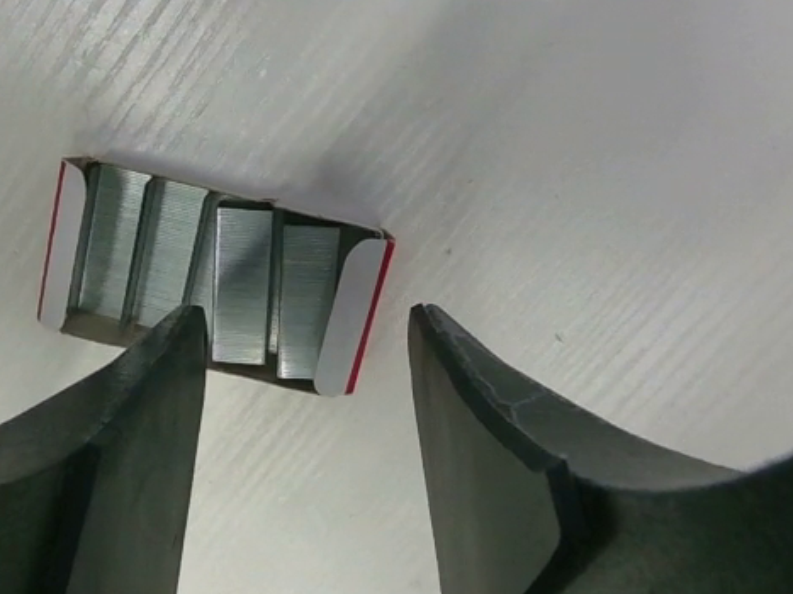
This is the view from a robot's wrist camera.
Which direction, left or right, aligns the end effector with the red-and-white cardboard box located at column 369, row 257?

Right.

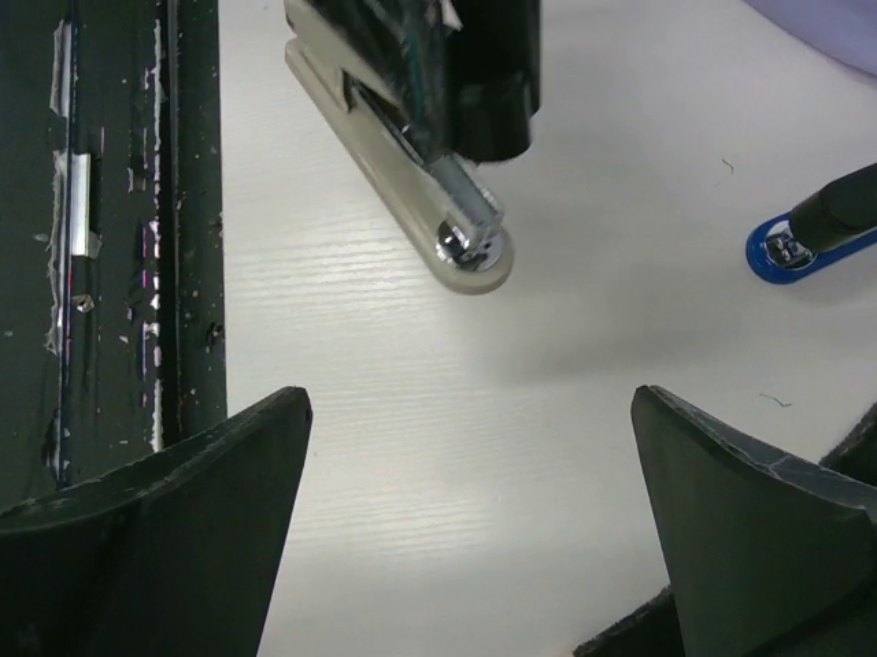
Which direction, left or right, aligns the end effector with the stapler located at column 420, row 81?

Left.

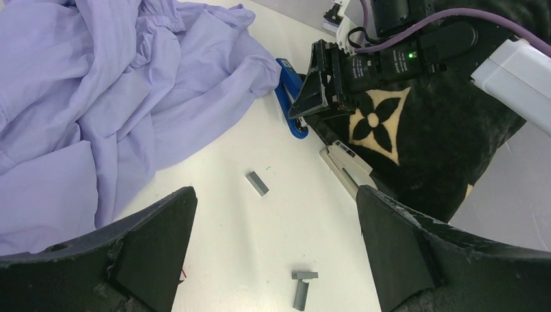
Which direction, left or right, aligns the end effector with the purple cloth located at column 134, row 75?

Left.

